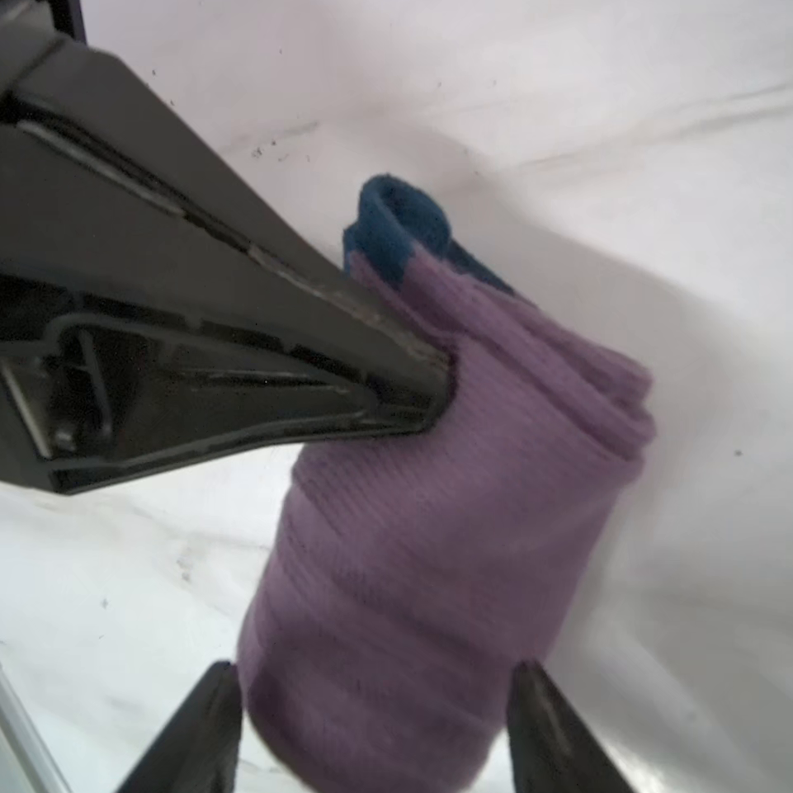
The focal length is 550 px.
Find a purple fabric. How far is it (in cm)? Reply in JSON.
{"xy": [436, 538], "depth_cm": 9.7}
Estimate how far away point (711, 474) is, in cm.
11.1
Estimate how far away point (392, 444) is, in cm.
10.3
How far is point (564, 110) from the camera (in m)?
0.127
